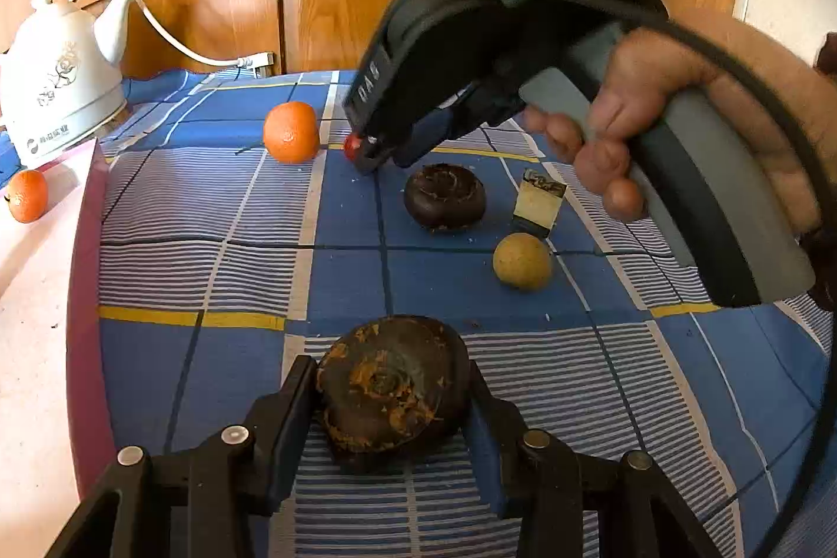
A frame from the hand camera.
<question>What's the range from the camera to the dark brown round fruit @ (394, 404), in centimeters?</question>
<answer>9.3 cm from the camera.</answer>
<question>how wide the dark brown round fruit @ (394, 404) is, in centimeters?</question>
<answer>4.4 cm or so.</answer>
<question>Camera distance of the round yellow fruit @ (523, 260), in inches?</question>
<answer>The depth is 5.9 in.</answer>
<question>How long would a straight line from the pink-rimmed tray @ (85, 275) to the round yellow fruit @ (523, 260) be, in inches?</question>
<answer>The distance is about 7.6 in.</answer>
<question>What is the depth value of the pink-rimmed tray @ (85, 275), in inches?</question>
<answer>That's 4.7 in.</answer>
